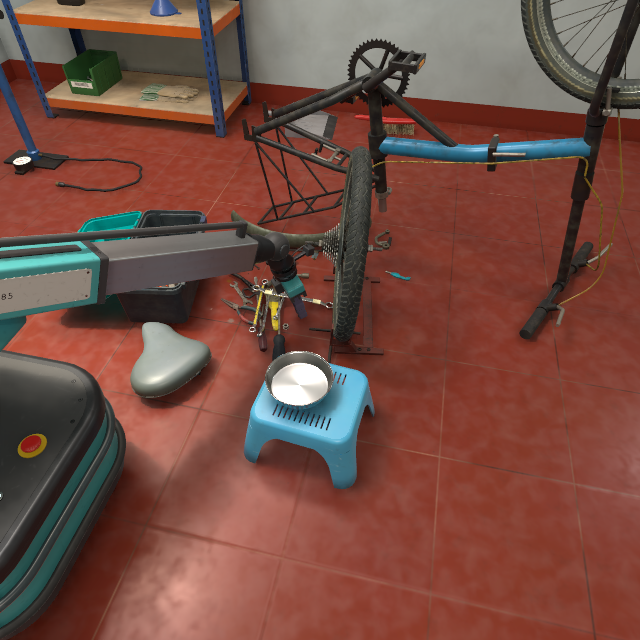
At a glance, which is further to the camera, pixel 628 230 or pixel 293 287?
pixel 628 230

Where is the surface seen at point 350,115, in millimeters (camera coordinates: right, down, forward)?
(149, -1001, 2457)

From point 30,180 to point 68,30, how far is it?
1010 millimetres

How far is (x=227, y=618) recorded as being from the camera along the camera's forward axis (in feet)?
3.09

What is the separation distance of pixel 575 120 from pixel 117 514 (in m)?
2.39

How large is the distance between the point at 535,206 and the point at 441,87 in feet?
2.60

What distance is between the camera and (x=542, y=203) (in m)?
1.93

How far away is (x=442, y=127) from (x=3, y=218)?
6.222ft

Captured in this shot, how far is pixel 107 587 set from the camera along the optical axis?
3.211 feet

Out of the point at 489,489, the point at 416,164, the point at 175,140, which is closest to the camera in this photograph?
the point at 489,489

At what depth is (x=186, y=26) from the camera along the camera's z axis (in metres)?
1.98

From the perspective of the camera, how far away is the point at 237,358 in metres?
1.38

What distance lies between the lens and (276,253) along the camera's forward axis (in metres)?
1.25

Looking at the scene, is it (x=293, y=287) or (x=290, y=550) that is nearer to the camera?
(x=290, y=550)

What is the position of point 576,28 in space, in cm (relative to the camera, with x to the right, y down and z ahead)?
(104.0, -118.1, 203.4)

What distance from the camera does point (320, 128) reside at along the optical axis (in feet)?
7.70

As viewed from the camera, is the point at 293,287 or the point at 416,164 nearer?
the point at 293,287

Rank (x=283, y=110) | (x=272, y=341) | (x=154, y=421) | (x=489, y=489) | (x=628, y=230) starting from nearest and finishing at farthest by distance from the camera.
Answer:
(x=489, y=489), (x=154, y=421), (x=272, y=341), (x=283, y=110), (x=628, y=230)

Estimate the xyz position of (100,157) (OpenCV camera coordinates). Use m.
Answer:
(-0.942, -0.698, 2.154)

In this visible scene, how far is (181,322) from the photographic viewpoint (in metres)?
1.47

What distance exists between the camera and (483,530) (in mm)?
1059

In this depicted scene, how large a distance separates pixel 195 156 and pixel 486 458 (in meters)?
1.70

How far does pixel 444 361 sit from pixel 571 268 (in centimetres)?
58.8
